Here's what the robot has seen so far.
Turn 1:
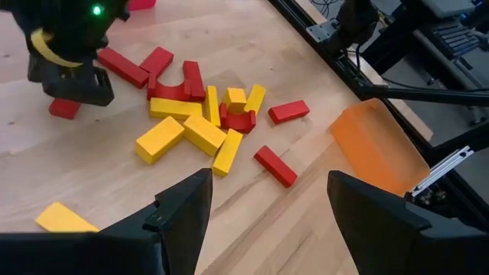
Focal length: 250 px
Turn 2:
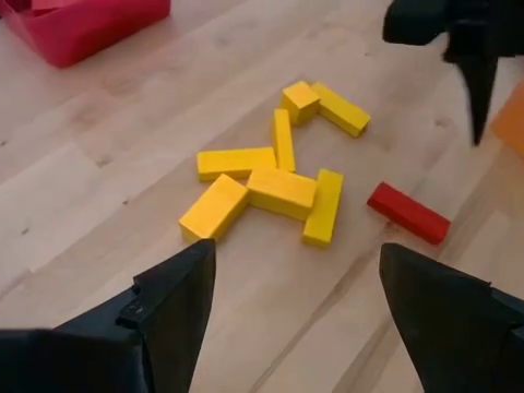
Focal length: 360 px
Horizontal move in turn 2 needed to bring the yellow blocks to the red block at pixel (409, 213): right.
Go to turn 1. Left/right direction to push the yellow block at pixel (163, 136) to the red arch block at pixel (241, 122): right.
